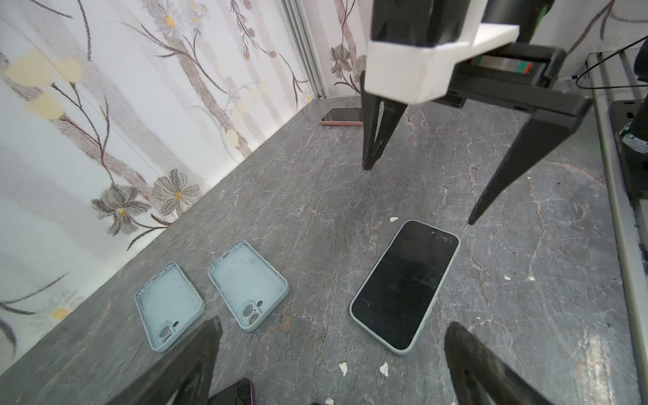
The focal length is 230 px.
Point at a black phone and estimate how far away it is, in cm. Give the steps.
Location: (392, 302)
Edges: (375, 337), (431, 226)
Span in the image = √((431 - 375)² + (337 - 226)²) = 124 px
Actual span ≈ 14.8 cm
Distance = focal length × actual span / span in the image = 230 × 14.8 / 124 = 27.5 cm
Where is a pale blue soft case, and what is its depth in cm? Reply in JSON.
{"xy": [169, 302], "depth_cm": 35.7}
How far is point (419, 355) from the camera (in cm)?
22.0
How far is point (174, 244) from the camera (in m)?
0.467
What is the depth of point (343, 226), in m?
0.360
